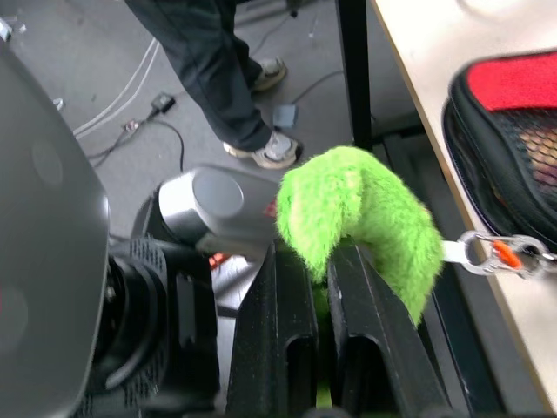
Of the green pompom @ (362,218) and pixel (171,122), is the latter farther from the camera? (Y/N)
Y

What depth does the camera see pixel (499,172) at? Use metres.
The camera is 0.158m from pixel (499,172).

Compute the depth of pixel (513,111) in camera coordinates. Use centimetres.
It's about 17.0cm away.

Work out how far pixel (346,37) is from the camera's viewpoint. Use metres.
0.694m.

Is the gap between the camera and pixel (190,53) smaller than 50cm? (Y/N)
N

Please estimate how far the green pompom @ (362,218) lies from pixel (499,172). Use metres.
It's about 0.111m.

